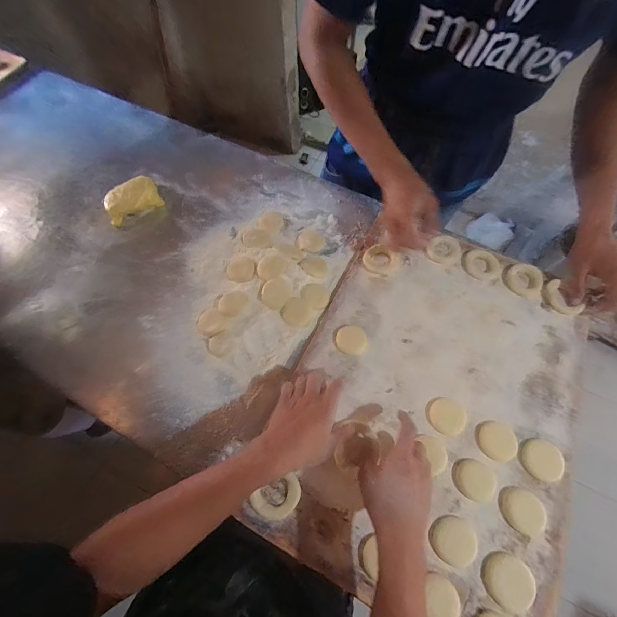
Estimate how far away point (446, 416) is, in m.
0.471
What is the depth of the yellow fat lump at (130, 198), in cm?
67.1
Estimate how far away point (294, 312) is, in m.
0.549
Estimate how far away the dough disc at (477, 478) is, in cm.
43.7
